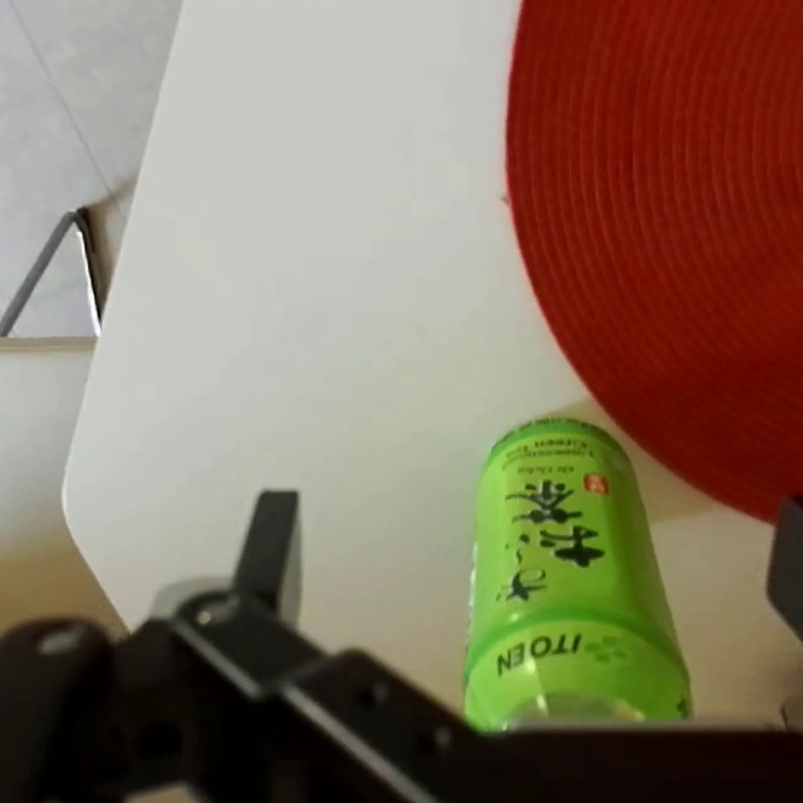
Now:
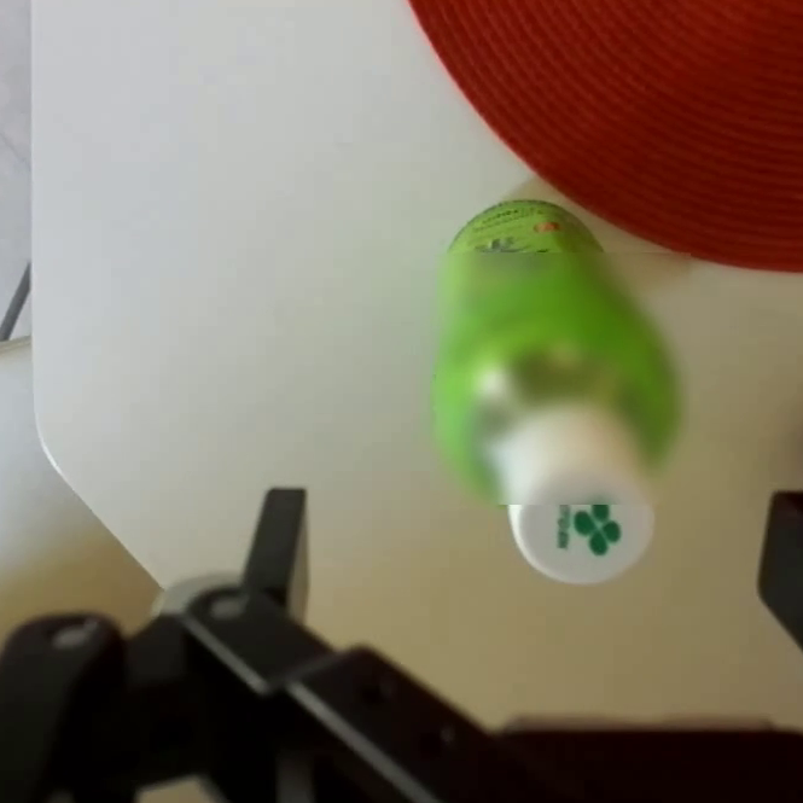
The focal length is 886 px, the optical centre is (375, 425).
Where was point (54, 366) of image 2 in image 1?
[90, 446]
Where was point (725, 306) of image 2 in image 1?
[737, 548]
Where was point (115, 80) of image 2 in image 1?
[212, 214]
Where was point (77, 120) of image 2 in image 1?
[167, 239]
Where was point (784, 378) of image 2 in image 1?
[774, 621]
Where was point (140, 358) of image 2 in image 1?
[175, 459]
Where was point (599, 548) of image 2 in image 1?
out of view
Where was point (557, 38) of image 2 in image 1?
[642, 286]
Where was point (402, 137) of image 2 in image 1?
[475, 332]
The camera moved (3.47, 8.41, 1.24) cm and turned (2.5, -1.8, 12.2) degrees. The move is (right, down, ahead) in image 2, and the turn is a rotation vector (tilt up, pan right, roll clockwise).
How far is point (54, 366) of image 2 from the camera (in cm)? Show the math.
Match in image 1: (90, 446)
Lens distortion: small
Corrected for the turn = (90, 446) rotated by (-2.5, 1.8, -12.2) degrees = (134, 541)
Shift in y = 541 - 366 = 175 px
Pixels from centre = 541 - 425 = 116 px
Depth = (focal length * move down - pixels from centre * move ahead) / shift = (886 * 8.41 - 116 * 1.24) / 175 = (7451.26 - 143.84) / 175 = 7307.42 / 175 = 41.8 cm
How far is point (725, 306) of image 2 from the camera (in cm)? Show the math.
Match in image 1: (737, 548)
Lens distortion: small
Corrected for the turn = (737, 548) rotated by (-2.5, 1.8, -12.2) degrees = (794, 505)
Shift in y = 505 - 306 = 199 px
Pixels from centre = 505 - 425 = 80 px
Depth = (focal length * move down - pixels from centre * move ahead) / shift = (886 * 8.41 - 80 * 1.24) / 199 = (7451.26 - 99.2) / 199 = 7352.06 / 199 = 36.9 cm
